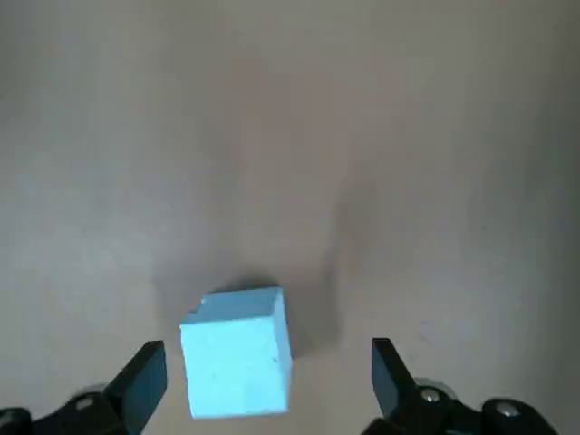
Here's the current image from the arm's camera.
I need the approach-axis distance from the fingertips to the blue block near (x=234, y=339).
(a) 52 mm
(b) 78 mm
a
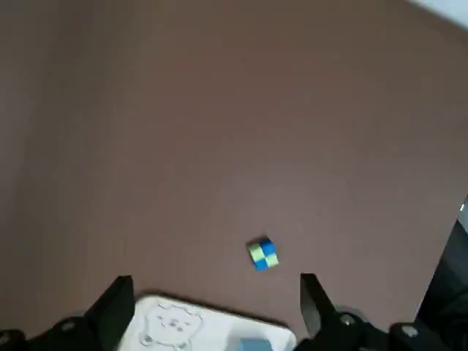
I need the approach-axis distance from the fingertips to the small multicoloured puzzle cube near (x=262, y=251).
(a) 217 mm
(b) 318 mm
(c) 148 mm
b
